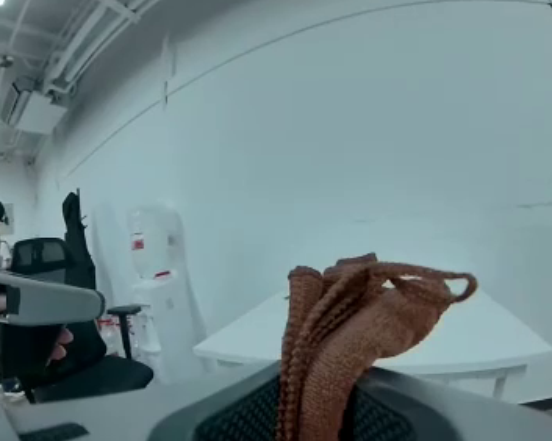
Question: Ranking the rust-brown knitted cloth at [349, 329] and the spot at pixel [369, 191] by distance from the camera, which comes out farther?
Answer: spot at pixel [369, 191]

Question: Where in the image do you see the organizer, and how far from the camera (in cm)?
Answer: not in frame

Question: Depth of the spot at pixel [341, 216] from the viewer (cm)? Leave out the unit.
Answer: 106.0

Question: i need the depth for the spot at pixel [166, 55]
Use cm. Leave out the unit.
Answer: 171.2

